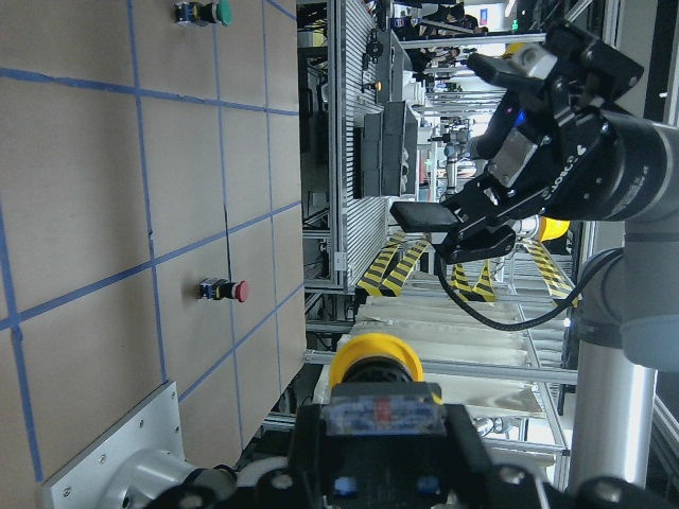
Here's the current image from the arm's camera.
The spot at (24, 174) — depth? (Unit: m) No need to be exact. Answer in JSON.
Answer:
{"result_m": 0.51}
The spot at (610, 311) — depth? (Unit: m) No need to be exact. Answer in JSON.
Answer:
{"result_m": 0.46}
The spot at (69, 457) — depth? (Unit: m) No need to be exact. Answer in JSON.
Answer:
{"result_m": 0.58}
